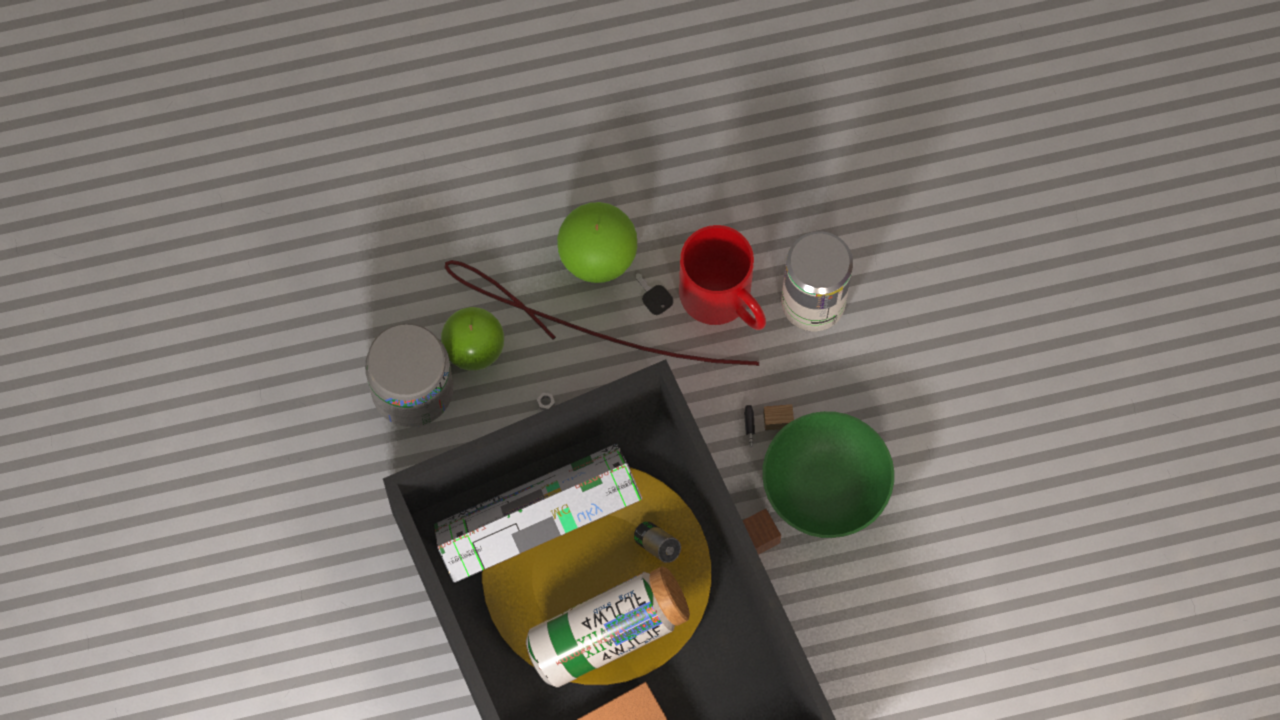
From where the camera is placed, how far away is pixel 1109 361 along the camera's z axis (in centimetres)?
312.5

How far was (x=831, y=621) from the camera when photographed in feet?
9.967

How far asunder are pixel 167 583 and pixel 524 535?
376mm

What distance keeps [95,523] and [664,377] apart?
1.943 feet

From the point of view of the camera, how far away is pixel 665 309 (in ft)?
10.297

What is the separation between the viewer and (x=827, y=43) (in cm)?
323.7

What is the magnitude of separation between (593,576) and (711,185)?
1.435 ft

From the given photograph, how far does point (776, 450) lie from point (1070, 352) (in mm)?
326

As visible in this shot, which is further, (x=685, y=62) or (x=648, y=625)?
(x=685, y=62)

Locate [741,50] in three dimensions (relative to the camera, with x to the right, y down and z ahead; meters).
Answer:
(0.107, -0.326, 3.235)

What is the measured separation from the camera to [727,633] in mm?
3031

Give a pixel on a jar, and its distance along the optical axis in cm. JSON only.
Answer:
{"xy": [607, 626], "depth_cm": 292.9}

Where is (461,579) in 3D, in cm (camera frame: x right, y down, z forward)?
(-17.7, 21.8, 304.8)

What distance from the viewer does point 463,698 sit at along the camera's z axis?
3013 mm

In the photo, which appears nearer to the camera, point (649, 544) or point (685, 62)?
point (649, 544)

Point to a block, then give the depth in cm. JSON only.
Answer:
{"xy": [777, 416], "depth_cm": 308.4}

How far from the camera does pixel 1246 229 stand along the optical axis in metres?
3.171

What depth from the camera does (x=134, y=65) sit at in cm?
322.8
